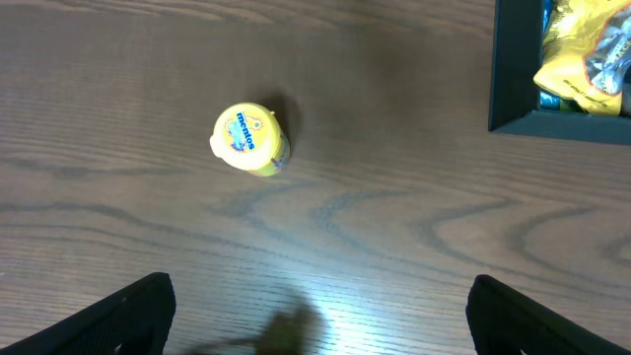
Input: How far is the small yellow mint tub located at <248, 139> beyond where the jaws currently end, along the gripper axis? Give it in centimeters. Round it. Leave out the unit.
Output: 18
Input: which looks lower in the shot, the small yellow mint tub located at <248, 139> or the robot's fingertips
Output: the robot's fingertips
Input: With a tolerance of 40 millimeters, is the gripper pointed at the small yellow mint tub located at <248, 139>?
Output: no
